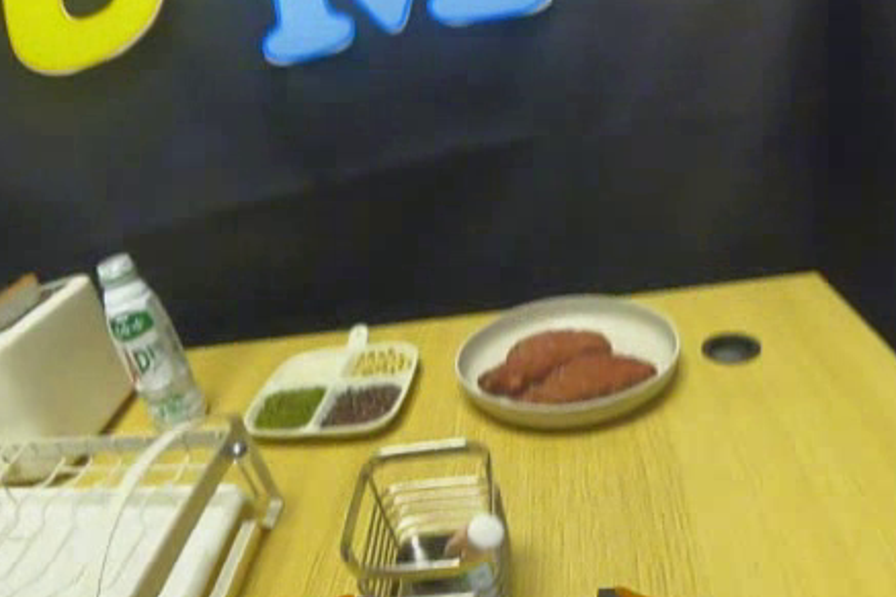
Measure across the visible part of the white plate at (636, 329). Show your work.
Actual size ≈ 19.8 cm
Edge pixels: (456, 362), (677, 362)
Apparent size = 677 − 456 = 221 px
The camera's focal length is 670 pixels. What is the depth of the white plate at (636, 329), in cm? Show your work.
Distance from the camera = focal length × actual size / apparent size = 670 × 19.8 / 221 = 60.0 cm
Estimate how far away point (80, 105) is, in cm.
68.9
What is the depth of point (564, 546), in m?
0.391
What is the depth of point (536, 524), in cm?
41.6
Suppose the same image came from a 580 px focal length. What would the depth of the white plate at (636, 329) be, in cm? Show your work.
Distance from the camera = focal length × actual size / apparent size = 580 × 19.8 / 221 = 52.0 cm
